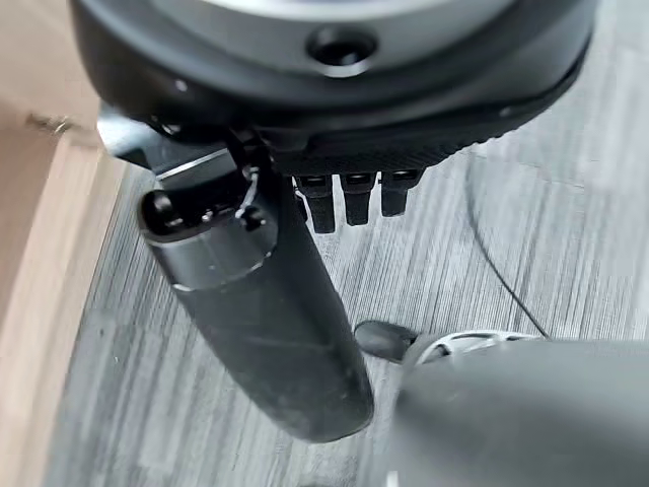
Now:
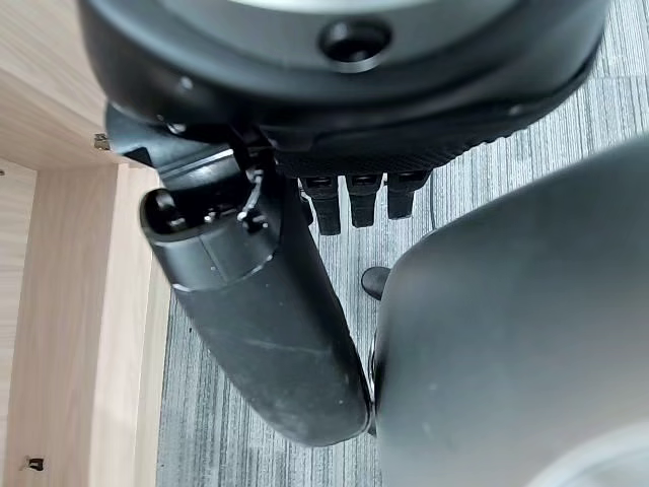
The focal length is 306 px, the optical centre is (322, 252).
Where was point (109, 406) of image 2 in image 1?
[2, 396]
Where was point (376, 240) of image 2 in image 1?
hidden
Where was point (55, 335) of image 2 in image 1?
out of view
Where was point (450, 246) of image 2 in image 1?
moved
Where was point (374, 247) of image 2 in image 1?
hidden
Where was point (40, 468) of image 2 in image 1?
out of view
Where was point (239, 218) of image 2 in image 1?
moved
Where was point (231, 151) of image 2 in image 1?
moved
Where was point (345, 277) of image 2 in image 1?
hidden
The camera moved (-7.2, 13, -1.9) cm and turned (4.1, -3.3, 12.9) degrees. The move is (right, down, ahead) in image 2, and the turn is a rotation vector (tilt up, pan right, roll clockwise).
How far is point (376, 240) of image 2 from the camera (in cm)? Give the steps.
In image 1: hidden, so can't triangulate
Estimated depth ≈ 59.3 cm
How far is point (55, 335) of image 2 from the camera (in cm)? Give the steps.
In image 1: out of view, so can't triangulate
Estimated depth ≈ 58.3 cm
